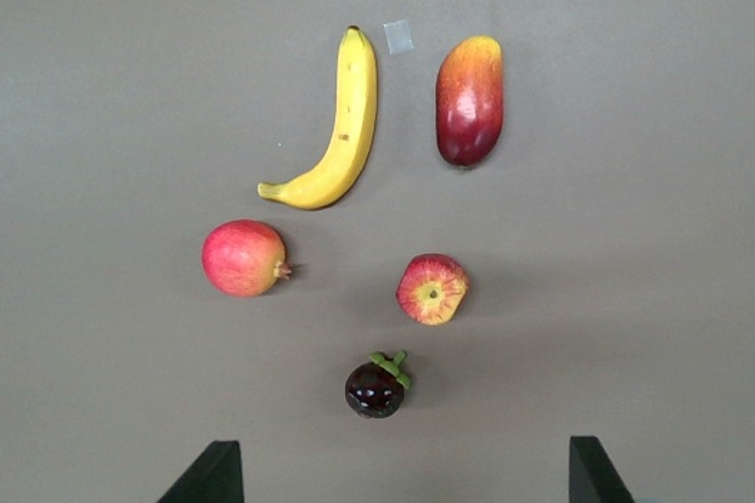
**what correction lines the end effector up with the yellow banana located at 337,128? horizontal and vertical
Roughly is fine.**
left: 4 inches; up: 5 inches

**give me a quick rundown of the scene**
Five fruits, possibly fake, are spread out on a plain grey surface: a banana, a mango-like one, a pinkish-red one that looks like a pomegranate, a red and yellow apple, and a dark glossy one with a green top. A small piece of clear tape or film sits near the top, and two dark gripper fingers show at the bottom edge.

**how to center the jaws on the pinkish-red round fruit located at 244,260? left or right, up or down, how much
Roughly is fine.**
left: 7 inches; up: 1 inch

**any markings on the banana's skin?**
Yes, it has a few small brown spots.

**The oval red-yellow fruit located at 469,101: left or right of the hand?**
right

